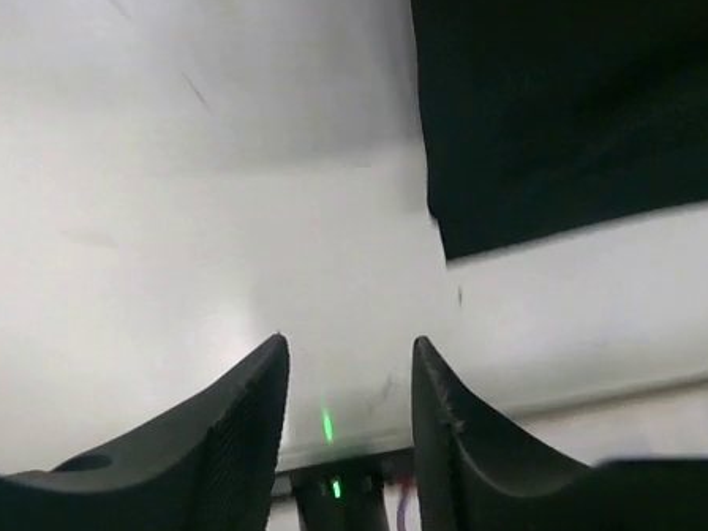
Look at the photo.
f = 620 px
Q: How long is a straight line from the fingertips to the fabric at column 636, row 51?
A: about 0.108 m
